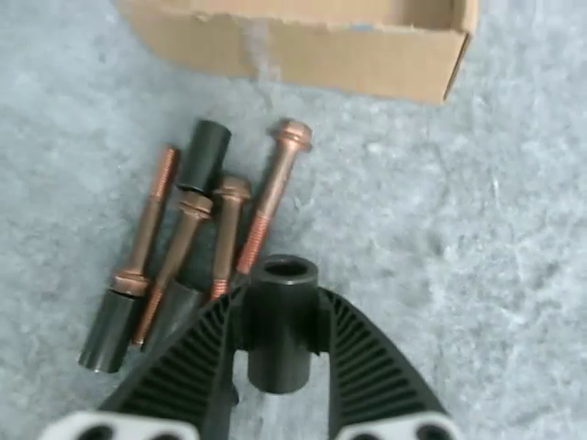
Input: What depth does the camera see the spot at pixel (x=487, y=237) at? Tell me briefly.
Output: Roughly 18.4 centimetres from the viewpoint.
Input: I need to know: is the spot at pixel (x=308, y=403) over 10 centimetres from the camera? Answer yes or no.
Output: Yes
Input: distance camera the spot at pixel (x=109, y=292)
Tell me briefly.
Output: Somewhere near 18.8 centimetres.
